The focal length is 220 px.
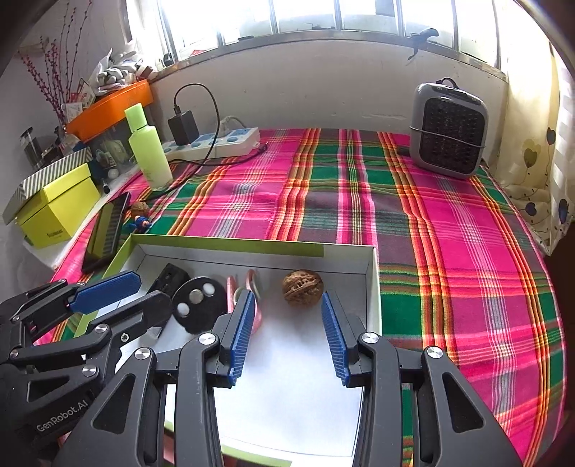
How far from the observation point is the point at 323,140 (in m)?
0.362

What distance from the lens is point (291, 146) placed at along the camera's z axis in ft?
1.166

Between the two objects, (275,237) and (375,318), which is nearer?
(375,318)

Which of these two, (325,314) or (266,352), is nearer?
(325,314)

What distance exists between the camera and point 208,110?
0.481m

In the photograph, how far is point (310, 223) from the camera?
0.222 meters

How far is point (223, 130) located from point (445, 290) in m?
0.426

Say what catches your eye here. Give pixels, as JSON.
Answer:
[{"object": "white tray", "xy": [373, 287]}]

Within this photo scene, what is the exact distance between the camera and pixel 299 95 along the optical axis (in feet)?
1.398

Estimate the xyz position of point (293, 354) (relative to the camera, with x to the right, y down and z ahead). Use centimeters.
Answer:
(0.6, 7.8, 13.8)

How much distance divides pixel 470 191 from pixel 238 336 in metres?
0.338

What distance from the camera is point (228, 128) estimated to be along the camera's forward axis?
1.380 ft

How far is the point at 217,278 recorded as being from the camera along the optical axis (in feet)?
0.619

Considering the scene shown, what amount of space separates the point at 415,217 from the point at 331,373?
0.568 feet

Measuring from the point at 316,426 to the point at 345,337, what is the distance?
82 mm

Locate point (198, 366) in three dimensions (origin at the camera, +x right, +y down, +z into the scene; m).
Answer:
(-0.030, 0.043, 0.062)

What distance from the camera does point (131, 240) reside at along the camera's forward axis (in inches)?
7.85
